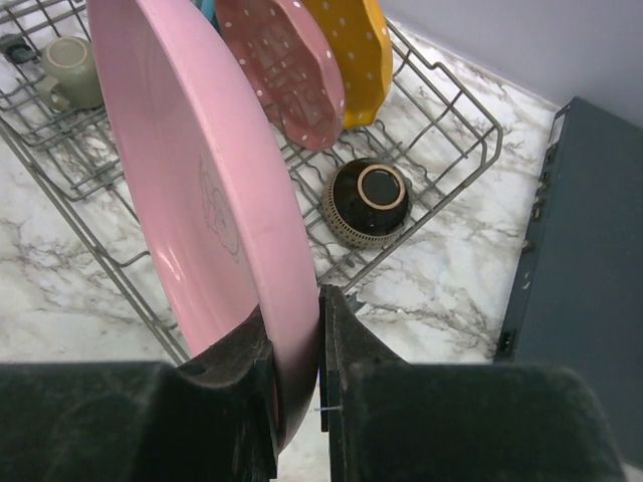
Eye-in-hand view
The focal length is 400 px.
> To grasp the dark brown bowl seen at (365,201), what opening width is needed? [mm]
roughly 100 millimetres
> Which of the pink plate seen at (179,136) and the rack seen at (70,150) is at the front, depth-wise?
the pink plate
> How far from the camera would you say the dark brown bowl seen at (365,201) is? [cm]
roughly 42.8 centimetres
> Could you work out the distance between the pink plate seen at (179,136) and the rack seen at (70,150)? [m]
roughly 0.348 metres
